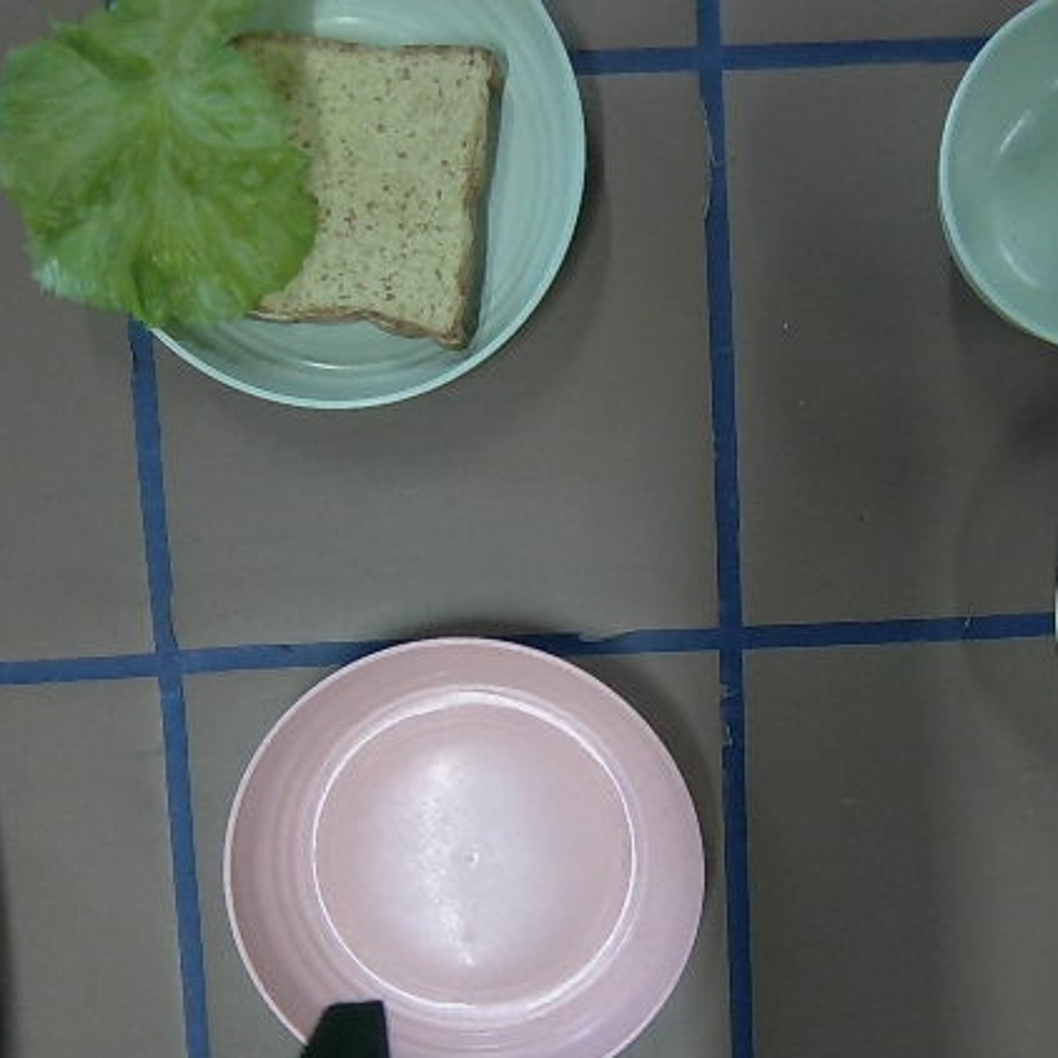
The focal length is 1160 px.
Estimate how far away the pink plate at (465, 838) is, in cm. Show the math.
True span: about 20.5 cm
Opposite edges: (255, 753), (675, 983)
Apparent span = sqrt((675 - 255)^2 + (983 - 753)^2) = 479 px
Distance = focal length * true span / apparent span = 1160 * 20.5 / 479 = 49.6 cm
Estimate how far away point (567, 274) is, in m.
0.49
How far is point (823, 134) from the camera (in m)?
0.48
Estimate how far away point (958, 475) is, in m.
0.50
